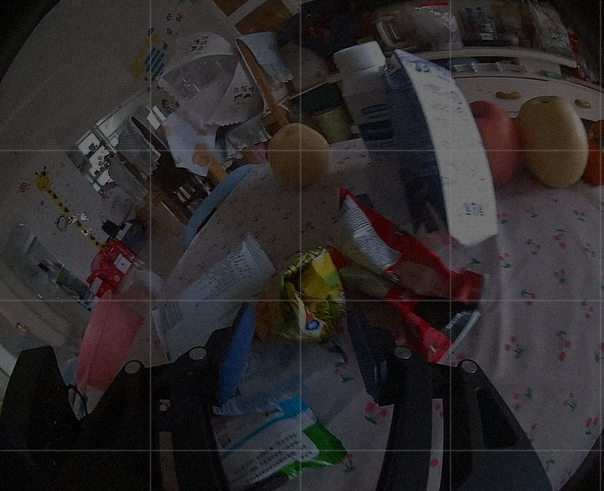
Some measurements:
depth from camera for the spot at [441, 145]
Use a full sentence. Looking through the camera, the spot at [441, 145] is about 10.0 cm away.
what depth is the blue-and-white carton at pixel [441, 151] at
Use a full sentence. Along the camera's viewing axis, the blue-and-white carton at pixel [441, 151] is 10.0 cm out.
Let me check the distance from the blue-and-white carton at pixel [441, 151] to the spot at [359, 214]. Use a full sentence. The direct distance between the blue-and-white carton at pixel [441, 151] and the spot at [359, 214] works out to 6.3 cm.
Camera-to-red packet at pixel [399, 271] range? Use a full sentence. Looking through the camera, the red packet at pixel [399, 271] is about 11.3 cm away.
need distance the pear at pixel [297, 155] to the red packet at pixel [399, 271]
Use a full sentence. Going straight from the pear at pixel [297, 155] to the red packet at pixel [399, 271] covers 19.2 cm.
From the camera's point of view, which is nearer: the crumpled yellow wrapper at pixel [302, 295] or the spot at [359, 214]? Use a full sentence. Looking at the crumpled yellow wrapper at pixel [302, 295] and the spot at [359, 214], what sits nearer the lens is the crumpled yellow wrapper at pixel [302, 295].
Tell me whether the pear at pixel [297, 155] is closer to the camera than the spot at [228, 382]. no
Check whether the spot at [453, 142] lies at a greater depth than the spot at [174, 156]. no
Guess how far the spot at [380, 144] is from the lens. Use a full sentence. The scene depth at the spot at [380, 144] is 18.2 cm.
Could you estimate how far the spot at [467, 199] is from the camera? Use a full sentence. The spot at [467, 199] appears at a camera distance of 10.3 cm.
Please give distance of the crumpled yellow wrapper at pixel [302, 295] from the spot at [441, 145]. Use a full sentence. The distance separating the crumpled yellow wrapper at pixel [302, 295] and the spot at [441, 145] is roughly 10.8 cm.
